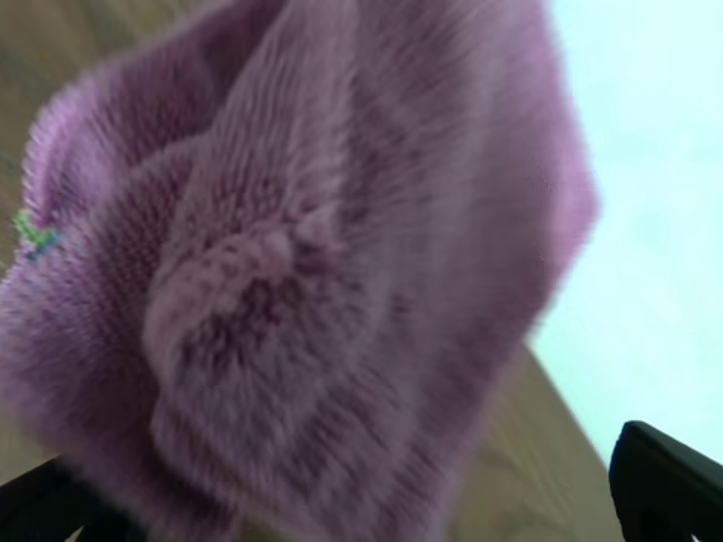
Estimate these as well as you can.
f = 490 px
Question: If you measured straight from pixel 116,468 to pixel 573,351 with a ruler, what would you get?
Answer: 34 cm

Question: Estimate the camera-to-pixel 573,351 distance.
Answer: 36 cm

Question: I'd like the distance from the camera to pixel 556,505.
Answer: 37 cm

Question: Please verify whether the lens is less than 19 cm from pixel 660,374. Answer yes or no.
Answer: No

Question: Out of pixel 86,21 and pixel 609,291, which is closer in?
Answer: Pixel 86,21

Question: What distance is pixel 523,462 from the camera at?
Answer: 34 cm

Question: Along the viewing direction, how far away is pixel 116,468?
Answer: 8 cm

